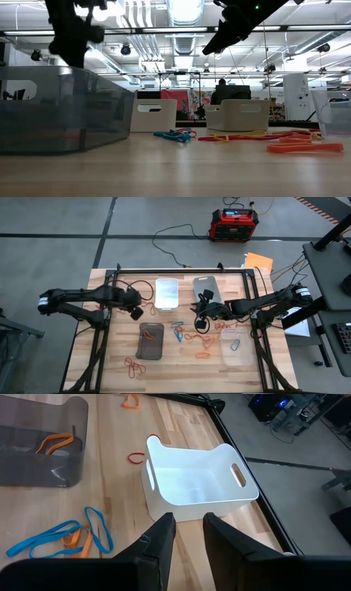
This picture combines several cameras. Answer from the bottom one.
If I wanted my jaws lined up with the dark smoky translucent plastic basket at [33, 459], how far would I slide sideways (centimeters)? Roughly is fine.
Left: 18 centimeters.

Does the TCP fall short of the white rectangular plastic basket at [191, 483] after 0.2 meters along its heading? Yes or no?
Yes.

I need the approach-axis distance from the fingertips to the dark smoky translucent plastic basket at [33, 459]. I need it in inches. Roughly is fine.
Around 5 inches.

